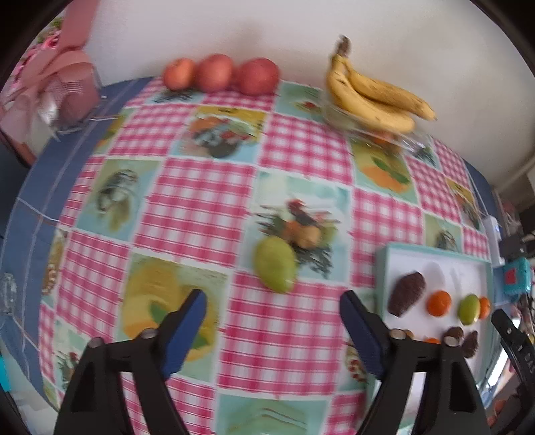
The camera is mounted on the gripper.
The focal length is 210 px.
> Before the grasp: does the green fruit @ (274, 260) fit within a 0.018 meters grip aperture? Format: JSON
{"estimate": false}
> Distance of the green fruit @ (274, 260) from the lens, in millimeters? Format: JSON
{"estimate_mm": 174}
